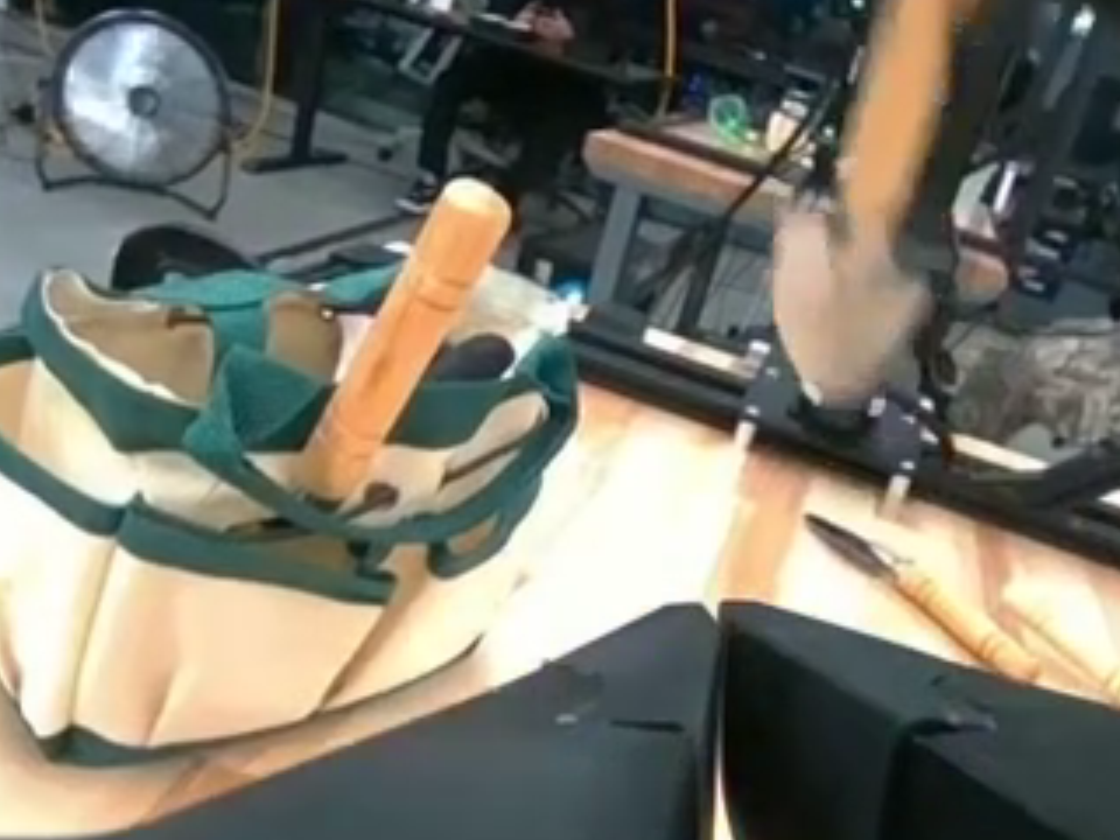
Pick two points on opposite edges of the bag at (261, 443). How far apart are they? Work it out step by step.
Real size: about 14.7 cm
Endpoints: (260, 276), (265, 731)
Size in the image = sqrt((265 - 260)^2 + (731 - 276)^2) = 455 px
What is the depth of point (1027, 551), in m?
0.73
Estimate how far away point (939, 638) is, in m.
0.59
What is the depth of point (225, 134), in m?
3.77
